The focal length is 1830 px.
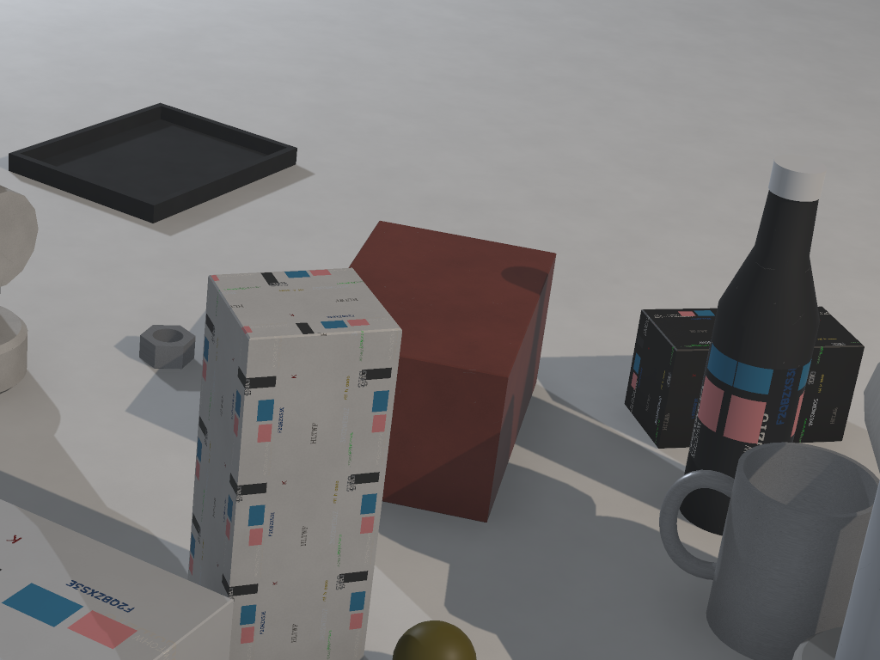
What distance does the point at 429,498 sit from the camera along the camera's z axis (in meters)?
1.091

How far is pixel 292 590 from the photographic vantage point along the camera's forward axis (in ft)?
2.929

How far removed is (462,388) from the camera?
1057 millimetres

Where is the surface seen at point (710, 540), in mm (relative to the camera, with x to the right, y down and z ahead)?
(163, 127, 1102)

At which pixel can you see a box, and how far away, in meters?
(456,359), 1.060 meters

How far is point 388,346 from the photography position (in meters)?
0.851

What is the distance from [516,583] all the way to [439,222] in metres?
0.536

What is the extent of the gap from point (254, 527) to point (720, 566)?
28.0cm

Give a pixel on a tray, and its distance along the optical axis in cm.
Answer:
(153,161), 155.5 cm

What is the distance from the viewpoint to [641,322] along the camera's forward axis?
4.007 feet

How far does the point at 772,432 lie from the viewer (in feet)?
3.541

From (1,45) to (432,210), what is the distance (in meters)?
0.535

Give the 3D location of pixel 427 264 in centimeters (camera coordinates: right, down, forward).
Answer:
(-0.8, -4.3, 118.1)

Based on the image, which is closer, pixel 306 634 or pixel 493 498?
pixel 306 634

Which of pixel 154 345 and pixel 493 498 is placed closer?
pixel 493 498

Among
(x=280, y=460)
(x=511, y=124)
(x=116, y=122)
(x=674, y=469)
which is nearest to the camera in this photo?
(x=280, y=460)

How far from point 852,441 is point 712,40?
0.973 metres

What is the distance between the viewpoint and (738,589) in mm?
988

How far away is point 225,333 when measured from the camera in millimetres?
857
